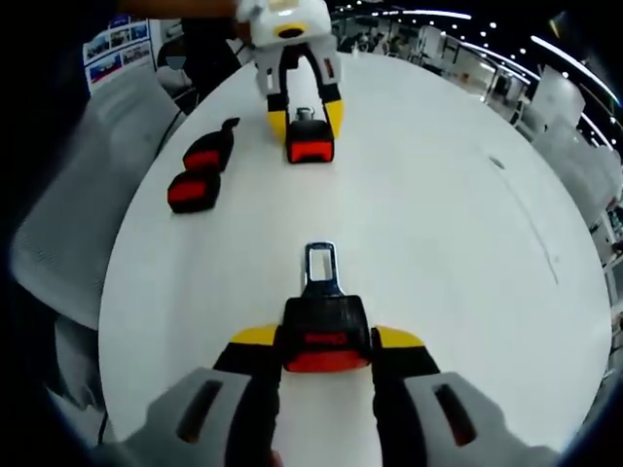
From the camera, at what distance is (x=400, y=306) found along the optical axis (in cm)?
13.8

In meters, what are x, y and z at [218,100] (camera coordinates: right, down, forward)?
(-0.233, -0.325, 0.363)

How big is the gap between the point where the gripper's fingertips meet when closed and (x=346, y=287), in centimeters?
3.7

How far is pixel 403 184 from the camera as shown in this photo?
20.7 cm

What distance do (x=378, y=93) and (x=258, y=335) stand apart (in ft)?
1.72

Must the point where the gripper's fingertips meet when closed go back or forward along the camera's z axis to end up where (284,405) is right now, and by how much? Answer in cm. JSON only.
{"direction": "back", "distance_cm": 2.5}

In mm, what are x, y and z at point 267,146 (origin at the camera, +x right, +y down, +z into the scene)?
(-64, -118, 239)

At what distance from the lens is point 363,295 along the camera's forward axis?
0.14m

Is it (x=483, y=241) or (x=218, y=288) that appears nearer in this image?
(x=218, y=288)

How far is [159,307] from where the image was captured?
0.419 ft

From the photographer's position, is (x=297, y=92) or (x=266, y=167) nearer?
(x=266, y=167)

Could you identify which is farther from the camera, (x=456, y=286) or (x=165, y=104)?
(x=165, y=104)

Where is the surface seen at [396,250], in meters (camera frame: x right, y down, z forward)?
(0.066, 0.010, 0.163)

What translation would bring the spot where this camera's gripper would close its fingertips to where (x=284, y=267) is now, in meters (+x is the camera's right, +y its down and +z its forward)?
(-0.029, -0.040, 0.028)

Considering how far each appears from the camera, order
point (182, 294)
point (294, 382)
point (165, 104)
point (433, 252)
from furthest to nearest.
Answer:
point (165, 104)
point (433, 252)
point (182, 294)
point (294, 382)

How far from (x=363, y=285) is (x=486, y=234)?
0.16 m

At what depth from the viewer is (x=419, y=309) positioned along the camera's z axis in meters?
0.14

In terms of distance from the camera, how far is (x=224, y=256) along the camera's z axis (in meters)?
0.16

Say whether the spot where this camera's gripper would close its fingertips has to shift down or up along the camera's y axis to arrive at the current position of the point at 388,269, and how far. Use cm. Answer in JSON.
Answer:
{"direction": "up", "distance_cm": 3.8}

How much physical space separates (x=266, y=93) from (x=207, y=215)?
147 millimetres

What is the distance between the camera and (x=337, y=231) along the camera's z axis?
0.17 meters

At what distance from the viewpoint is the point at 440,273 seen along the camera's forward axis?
0.15 meters

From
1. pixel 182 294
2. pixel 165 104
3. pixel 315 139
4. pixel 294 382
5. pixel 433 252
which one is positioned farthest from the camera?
pixel 165 104

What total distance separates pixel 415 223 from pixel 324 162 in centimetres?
11.7

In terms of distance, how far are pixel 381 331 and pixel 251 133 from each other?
28.8 centimetres

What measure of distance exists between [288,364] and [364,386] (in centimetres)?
5.5

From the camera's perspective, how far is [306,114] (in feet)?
0.93
